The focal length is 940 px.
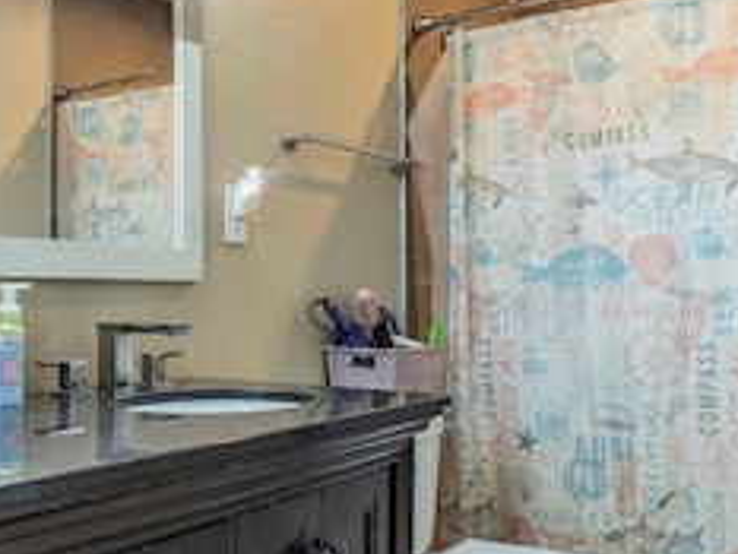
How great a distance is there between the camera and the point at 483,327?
2.53 metres

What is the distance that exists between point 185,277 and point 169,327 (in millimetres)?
260

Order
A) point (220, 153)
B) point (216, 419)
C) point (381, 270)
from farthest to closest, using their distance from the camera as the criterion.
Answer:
1. point (381, 270)
2. point (220, 153)
3. point (216, 419)

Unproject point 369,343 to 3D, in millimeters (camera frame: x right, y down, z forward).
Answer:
(-12, 156, 2180)

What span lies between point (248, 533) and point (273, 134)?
3.71 feet

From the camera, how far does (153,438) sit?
104cm

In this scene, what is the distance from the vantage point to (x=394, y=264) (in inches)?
102

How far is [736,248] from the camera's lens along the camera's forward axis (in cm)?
228

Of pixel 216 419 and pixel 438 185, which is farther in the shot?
pixel 438 185

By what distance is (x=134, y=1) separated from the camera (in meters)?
1.70

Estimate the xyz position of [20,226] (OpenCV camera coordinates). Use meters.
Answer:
(-0.56, -0.08, 1.44)

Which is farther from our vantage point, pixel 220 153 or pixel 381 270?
pixel 381 270

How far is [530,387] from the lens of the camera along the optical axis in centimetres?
246

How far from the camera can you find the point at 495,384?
8.21ft

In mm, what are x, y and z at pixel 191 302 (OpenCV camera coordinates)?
(-355, 51, 1810)

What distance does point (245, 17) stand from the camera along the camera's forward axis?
1983mm

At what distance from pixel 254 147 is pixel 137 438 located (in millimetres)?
1066

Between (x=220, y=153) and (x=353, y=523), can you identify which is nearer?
(x=353, y=523)

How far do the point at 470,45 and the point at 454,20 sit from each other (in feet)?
0.26

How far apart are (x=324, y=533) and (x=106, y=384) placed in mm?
510

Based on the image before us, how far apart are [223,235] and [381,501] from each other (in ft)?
2.30

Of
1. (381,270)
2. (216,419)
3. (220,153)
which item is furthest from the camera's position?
(381,270)

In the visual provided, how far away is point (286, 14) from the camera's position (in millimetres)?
2117
